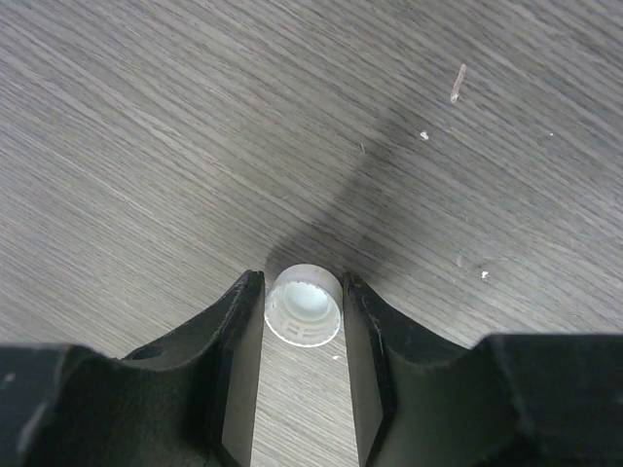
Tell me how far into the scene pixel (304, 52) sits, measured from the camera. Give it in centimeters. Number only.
12.1
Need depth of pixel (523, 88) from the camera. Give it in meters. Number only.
0.112
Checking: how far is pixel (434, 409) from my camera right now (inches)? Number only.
2.0
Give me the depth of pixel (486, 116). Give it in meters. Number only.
0.117
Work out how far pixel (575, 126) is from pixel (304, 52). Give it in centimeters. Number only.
8.6
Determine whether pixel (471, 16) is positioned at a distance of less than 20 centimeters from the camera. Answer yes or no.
yes
